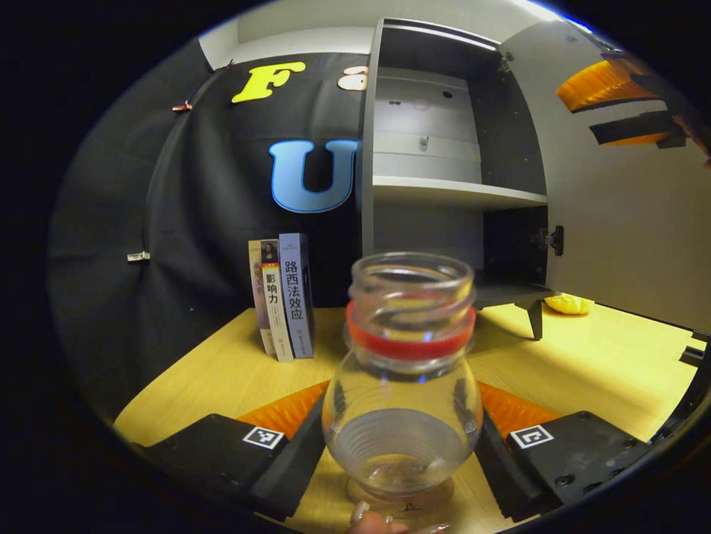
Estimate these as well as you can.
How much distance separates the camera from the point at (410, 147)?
57.1 cm.
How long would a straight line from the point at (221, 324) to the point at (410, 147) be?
Straight line: 93.1 cm.
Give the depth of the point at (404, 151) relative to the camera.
Approximately 57.4 cm.
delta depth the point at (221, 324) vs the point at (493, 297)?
The point at (221, 324) is 43.9 cm farther back.
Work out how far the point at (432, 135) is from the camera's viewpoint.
Somewhere near 57.0 cm.
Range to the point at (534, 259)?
It's roughly 38.8 cm from the lens.
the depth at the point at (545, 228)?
I'd estimate 34.8 cm.
